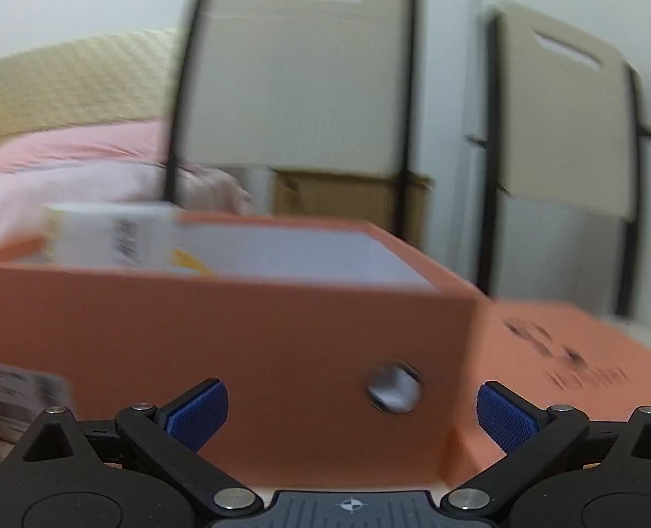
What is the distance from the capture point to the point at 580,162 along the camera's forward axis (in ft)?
1.741

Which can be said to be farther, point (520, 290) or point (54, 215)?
point (520, 290)

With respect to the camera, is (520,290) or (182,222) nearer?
(182,222)

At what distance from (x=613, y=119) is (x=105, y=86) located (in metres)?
1.410

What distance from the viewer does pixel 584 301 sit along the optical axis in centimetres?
73.2

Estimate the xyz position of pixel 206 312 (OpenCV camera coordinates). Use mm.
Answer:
(-50, 20, 161)

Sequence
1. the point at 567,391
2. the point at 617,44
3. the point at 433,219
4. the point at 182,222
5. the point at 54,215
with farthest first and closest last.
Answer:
the point at 433,219
the point at 617,44
the point at 182,222
the point at 567,391
the point at 54,215

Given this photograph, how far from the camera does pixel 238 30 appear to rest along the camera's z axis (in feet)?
1.595

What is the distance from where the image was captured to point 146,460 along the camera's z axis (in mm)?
72

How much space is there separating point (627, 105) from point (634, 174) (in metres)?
0.132

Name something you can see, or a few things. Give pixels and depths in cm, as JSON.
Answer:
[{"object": "pink blanket", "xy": [36, 177], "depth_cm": 30.6}, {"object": "open orange box", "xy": [206, 357], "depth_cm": 16.6}, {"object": "white carton", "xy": [111, 243], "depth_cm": 21.2}]

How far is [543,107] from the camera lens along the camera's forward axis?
51.5 cm

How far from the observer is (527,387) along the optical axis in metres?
0.254

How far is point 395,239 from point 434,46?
1.264 metres

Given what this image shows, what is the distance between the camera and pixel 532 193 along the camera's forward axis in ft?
1.730

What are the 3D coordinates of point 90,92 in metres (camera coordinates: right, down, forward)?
(-0.807, -0.594, 1.094)

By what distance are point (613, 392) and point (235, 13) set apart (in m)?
0.634

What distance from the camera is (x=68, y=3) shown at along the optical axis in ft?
3.518
